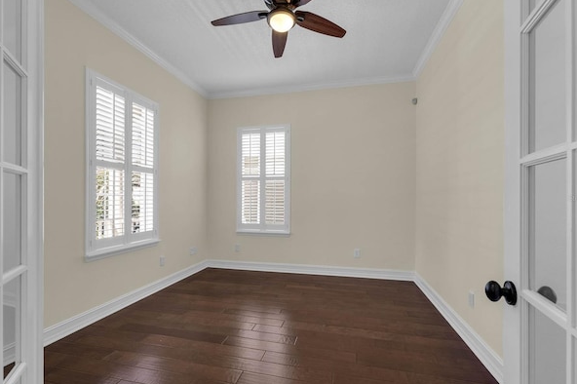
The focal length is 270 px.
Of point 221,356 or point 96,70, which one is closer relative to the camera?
point 221,356

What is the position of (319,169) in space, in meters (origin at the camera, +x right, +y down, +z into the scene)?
(0.48, -0.35, 4.20)

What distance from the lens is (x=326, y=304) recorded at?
9.77ft

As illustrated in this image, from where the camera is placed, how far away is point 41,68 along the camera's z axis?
0.98 metres

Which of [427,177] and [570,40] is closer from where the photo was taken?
[570,40]

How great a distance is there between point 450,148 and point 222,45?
2.77 meters

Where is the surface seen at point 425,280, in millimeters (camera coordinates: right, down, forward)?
(1733, 1119, 3334)

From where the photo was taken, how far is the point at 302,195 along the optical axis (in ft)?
13.9

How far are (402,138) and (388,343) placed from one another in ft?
9.20

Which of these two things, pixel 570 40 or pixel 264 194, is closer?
pixel 570 40

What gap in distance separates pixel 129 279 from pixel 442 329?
129 inches

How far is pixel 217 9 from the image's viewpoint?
2.61 metres

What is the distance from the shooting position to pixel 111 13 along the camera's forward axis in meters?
2.67

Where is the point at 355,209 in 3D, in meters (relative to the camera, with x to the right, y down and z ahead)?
(1.02, 0.27, 4.06)

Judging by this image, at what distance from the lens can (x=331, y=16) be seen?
2673 millimetres

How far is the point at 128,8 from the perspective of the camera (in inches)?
103

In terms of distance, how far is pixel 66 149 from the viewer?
2.36 metres

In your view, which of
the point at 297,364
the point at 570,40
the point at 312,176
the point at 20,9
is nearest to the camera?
the point at 570,40

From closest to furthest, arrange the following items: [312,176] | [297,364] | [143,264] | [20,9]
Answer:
[20,9], [297,364], [143,264], [312,176]

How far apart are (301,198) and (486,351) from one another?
2.88 metres

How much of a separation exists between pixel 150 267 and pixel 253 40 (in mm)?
2999

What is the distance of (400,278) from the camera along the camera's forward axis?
12.7 feet

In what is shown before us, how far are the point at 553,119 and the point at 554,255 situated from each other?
343mm
